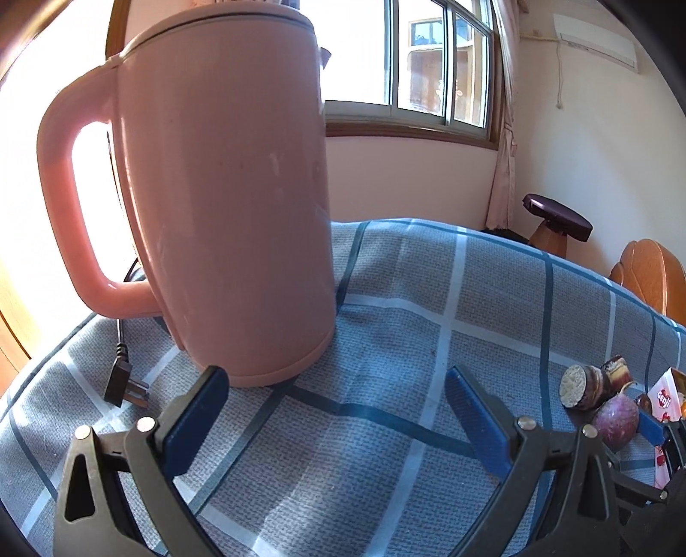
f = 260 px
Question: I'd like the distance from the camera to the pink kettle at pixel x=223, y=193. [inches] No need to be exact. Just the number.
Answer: 4

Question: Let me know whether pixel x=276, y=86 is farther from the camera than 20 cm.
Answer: Nope

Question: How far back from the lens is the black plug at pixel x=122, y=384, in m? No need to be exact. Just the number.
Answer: 0.13

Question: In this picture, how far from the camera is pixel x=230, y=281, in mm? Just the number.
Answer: 128

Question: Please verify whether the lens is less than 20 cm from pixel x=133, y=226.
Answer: Yep

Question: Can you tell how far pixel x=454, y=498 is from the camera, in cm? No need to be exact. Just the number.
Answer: 11

